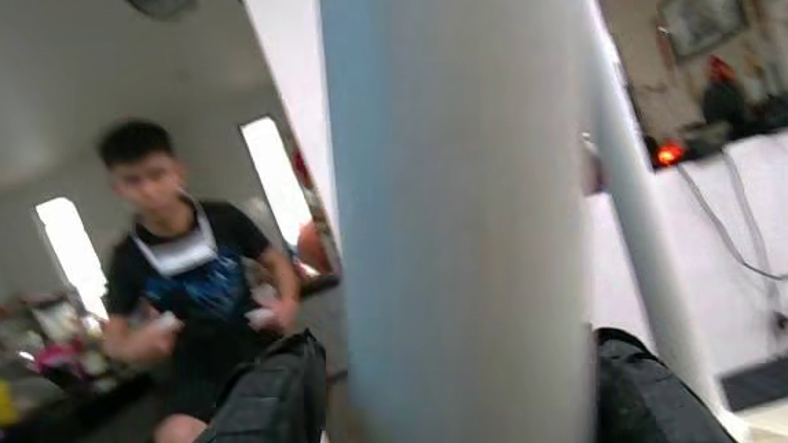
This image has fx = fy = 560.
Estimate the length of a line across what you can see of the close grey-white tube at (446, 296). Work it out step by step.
Real span ≈ 3.2 cm
Edge pixels: (347, 300), (586, 292)
Span in the image = sqrt((586 - 347)^2 + (300 - 292)^2) = 239 px
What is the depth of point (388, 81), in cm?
6.8
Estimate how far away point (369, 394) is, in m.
0.076
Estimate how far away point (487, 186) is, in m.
0.067
